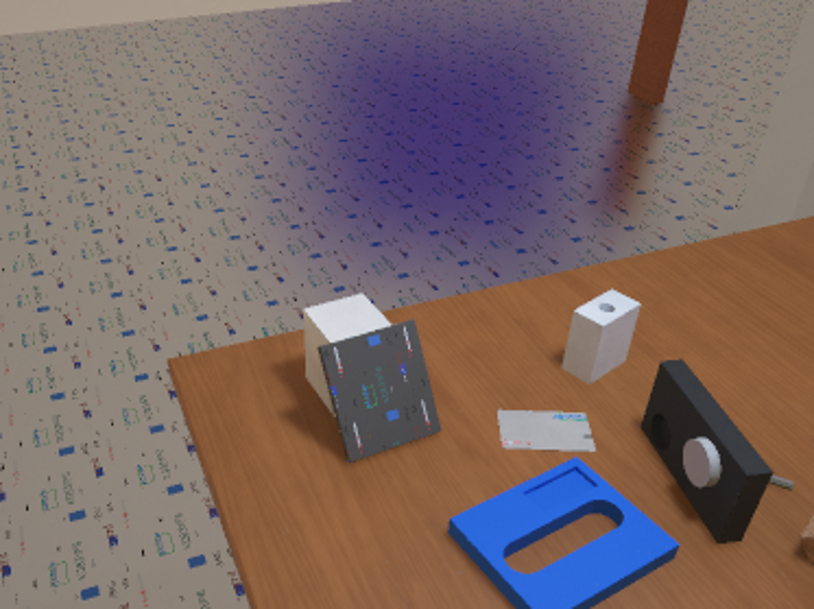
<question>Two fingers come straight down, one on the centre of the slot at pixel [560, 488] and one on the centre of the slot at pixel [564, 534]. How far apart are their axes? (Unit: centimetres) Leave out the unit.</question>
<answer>5.0</answer>
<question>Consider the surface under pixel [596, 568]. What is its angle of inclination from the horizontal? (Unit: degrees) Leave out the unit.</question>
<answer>0</answer>
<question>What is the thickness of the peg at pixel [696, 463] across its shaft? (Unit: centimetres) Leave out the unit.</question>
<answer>4.0</answer>
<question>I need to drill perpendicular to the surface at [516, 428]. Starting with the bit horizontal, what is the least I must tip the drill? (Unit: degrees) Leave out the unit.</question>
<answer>90</answer>
